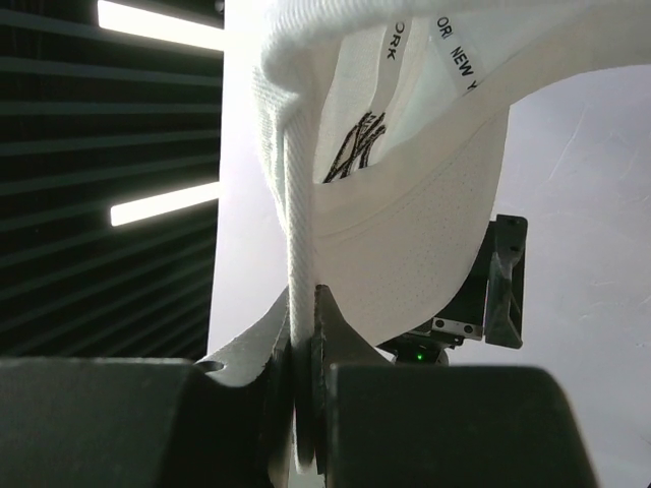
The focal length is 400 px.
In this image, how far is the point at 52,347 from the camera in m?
1.868

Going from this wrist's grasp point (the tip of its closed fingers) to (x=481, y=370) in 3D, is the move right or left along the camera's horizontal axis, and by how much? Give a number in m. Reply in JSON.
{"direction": "right", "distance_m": 0.019}

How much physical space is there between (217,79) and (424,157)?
94.88 inches

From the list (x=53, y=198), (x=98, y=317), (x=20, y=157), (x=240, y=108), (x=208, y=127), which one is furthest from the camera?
(x=208, y=127)

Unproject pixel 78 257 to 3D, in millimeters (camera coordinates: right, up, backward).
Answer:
(-1166, -36, -1863)

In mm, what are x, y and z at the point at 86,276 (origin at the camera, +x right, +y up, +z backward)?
(-1176, -127, -1944)

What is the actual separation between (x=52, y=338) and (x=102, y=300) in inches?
11.46

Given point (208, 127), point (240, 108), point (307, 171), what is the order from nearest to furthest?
point (307, 171) → point (240, 108) → point (208, 127)

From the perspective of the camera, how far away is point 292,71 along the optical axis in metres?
0.076

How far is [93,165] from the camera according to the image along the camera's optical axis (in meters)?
1.772

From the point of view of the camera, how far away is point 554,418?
32mm

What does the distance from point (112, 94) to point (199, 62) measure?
597mm

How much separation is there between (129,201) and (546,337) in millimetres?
1961

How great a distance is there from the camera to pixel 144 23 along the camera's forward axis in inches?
74.12

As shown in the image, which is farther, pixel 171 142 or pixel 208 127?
pixel 208 127

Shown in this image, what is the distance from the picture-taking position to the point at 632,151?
1.708ft

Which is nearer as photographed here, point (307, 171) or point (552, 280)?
point (307, 171)

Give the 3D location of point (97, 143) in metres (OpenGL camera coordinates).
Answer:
(-1.001, 0.466, -1.728)

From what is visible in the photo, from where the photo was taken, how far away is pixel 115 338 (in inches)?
87.74

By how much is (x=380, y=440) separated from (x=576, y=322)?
0.719m

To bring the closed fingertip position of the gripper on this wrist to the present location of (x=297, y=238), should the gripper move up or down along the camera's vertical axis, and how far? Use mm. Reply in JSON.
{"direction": "up", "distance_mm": 19}

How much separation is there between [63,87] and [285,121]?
1911 mm

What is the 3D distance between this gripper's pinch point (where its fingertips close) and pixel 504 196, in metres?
0.549

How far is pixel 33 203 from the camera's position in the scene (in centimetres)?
159.3

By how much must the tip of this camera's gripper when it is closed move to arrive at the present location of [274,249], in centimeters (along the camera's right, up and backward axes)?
(-10.6, 1.8, -71.5)

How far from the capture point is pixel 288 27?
74 millimetres

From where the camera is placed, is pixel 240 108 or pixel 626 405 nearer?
pixel 626 405
